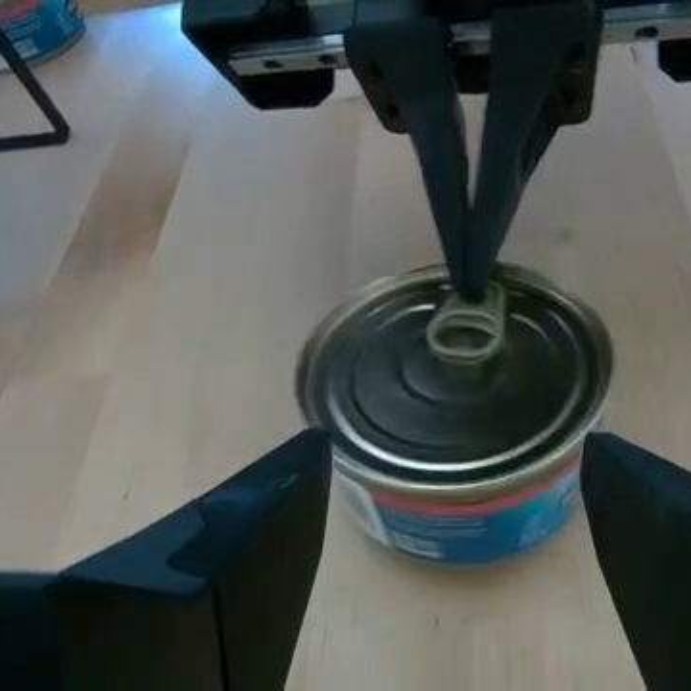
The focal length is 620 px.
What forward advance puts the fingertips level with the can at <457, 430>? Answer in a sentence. Only counting the approach direction, the can at <457, 430> is forward of the fingertip plane by 4 cm.
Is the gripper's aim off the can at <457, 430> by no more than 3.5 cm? Yes
